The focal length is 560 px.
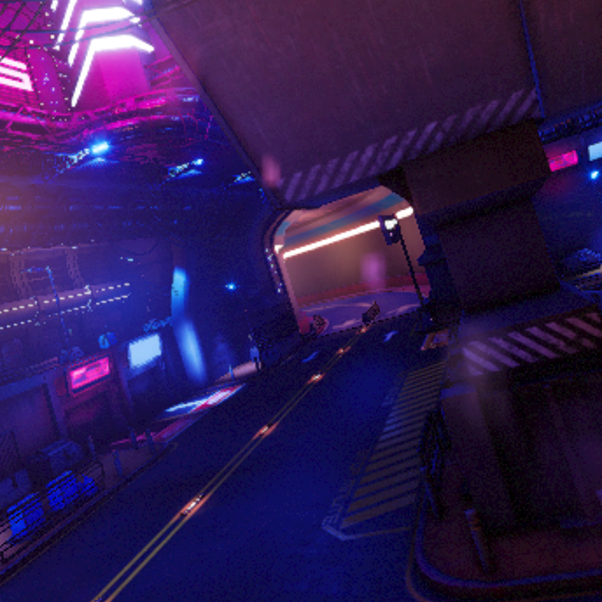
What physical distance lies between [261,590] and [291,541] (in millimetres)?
1775

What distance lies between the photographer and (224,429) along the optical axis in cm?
2711

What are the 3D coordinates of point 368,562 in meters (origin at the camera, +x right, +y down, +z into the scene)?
(1.41, 5.21, 12.45)

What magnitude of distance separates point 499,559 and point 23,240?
70.4 feet

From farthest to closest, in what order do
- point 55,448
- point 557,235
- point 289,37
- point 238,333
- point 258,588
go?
point 238,333 → point 557,235 → point 55,448 → point 258,588 → point 289,37

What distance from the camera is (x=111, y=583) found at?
15483 mm

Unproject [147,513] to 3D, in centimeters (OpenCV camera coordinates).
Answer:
(-491, 664, 1956)

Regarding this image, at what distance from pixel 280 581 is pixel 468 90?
1077 centimetres

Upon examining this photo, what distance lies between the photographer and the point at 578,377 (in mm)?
10692

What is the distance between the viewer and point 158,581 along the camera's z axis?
1472cm

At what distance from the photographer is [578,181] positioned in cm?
3667

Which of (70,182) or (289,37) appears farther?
(70,182)

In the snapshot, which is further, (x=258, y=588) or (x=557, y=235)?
(x=557, y=235)

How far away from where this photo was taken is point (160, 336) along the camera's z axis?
38094 millimetres

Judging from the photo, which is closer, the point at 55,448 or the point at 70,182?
the point at 70,182

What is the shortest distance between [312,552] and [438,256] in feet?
92.5

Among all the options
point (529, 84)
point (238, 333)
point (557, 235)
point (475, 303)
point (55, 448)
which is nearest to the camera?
point (529, 84)

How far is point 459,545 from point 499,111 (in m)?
8.41

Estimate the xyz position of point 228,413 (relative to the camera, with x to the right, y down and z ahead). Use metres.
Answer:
(-3.67, 5.48, 30.08)

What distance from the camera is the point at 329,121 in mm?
10579

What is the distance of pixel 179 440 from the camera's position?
91.6 ft

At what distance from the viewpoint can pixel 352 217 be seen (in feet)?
235

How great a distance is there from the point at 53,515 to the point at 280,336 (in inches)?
921
